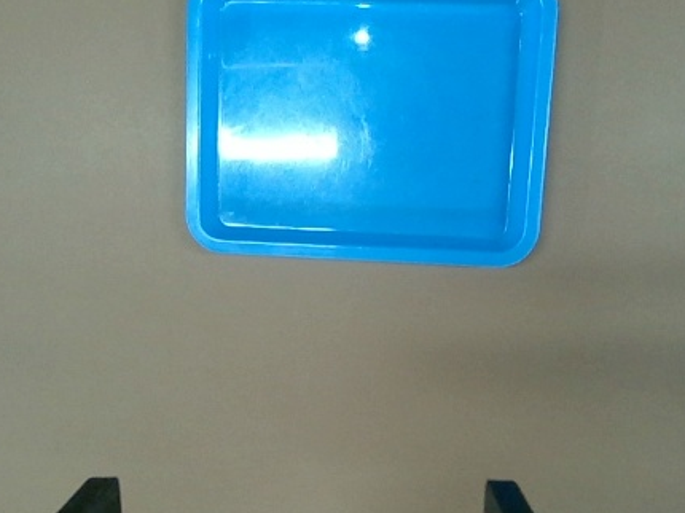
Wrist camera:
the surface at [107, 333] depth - 639 mm
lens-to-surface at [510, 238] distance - 582 mm
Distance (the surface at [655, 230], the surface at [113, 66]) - 548 mm
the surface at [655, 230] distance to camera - 590 mm
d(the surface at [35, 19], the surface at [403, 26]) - 359 mm
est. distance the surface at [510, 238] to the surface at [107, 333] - 418 mm
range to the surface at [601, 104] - 581 mm
